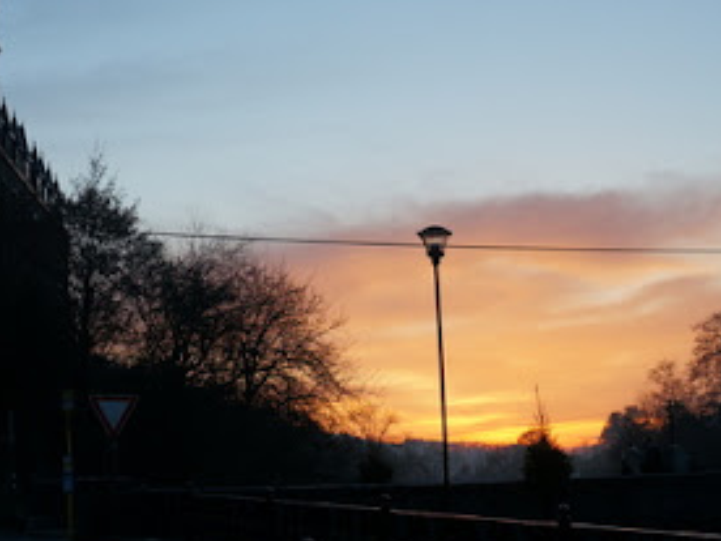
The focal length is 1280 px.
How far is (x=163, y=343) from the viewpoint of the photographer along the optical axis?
1968 inches

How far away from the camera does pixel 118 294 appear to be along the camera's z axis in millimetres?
50336

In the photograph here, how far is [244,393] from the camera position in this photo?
51335 millimetres

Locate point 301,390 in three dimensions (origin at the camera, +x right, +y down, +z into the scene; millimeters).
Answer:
(-2395, 4790, 51952)

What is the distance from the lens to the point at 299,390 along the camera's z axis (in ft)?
170

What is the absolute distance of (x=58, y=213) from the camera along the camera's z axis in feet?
167

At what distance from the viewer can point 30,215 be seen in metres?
53.4

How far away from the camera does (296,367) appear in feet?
170

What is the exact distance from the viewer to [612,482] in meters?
36.6

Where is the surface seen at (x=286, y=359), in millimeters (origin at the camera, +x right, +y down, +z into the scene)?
(-3007, 3535, 51686)

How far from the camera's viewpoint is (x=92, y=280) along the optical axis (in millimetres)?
50078

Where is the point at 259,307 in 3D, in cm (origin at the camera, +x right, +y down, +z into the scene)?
(-406, 147, 5178)
